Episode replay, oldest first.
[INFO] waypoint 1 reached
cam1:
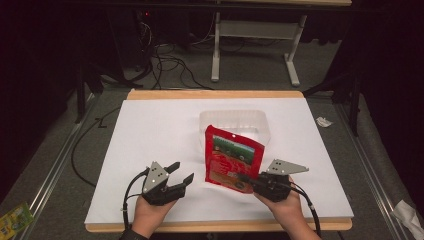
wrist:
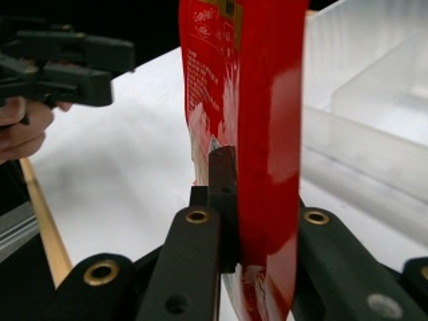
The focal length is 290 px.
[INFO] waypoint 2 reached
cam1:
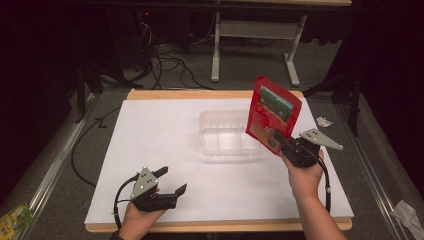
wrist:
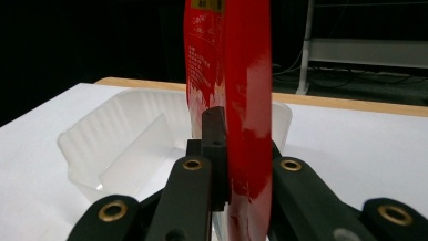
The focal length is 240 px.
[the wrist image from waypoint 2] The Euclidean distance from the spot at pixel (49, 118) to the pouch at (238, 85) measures 548 mm.
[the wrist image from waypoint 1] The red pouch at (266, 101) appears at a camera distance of 54 mm.
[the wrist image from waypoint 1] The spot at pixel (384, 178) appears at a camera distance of 211 mm.
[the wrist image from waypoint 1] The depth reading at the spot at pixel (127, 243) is 233 mm.
